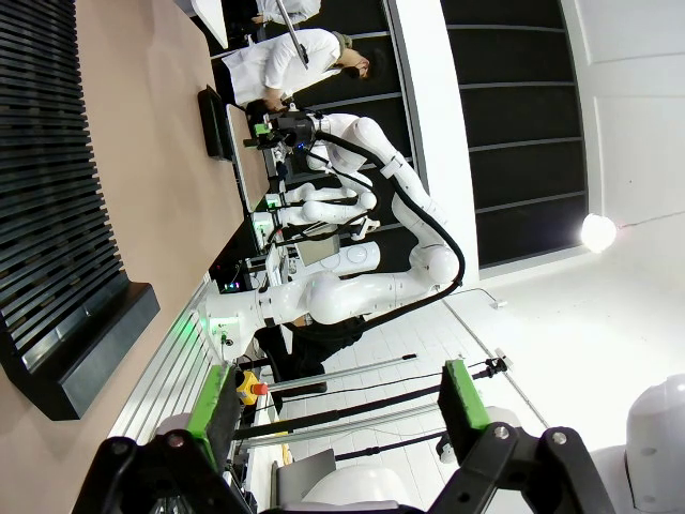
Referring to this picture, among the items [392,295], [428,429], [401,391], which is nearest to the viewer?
[392,295]

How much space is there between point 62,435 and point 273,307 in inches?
32.98

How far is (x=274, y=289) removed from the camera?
106.7 centimetres

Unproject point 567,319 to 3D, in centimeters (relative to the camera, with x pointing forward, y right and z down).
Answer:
(422.9, 280.2, 70.6)

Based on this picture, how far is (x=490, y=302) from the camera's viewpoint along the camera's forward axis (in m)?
4.989

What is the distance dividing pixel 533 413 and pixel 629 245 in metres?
3.506

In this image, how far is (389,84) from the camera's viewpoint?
15.259 feet

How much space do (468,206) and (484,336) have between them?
176.6 centimetres

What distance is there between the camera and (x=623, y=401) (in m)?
2.871

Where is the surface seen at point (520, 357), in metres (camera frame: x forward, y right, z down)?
(3.888, 1.968, 1.039)

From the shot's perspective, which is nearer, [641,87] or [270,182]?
[270,182]

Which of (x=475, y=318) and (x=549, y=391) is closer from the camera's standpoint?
(x=549, y=391)

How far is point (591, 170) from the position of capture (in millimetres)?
5141

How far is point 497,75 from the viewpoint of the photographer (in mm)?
4696

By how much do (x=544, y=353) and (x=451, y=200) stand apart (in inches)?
90.23

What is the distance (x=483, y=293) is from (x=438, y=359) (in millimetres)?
1529

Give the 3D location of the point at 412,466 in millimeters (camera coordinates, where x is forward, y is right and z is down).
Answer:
(2806, 568, 1642)

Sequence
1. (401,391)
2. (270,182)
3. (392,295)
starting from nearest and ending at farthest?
(392,295) < (270,182) < (401,391)

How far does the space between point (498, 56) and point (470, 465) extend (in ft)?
18.999

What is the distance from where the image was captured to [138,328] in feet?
0.984

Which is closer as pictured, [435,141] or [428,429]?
[428,429]

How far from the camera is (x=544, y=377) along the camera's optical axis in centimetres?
349.6

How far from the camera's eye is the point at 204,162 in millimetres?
807
